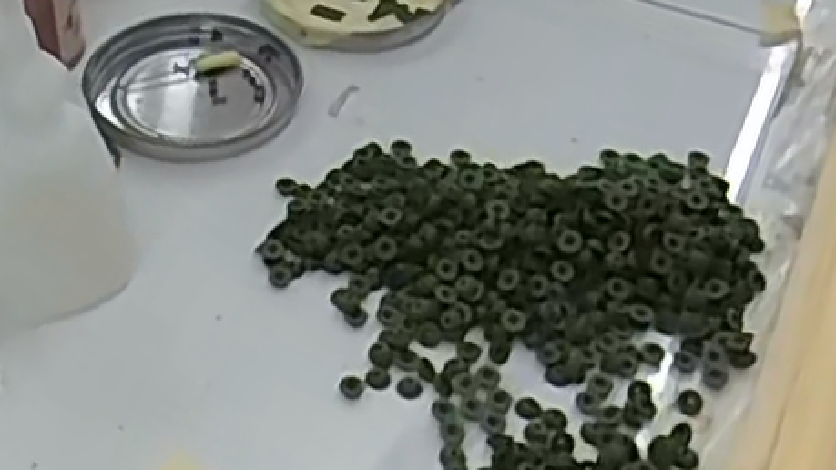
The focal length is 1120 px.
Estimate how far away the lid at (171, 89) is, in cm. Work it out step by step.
Endpoints: (82, 87), (303, 87)
Real span ≈ 8.3 cm
Apparent span = 303 - 82 = 221 px
Depth = focal length · real span / apparent span = 1120 · 8.3 / 221 = 42.1 cm
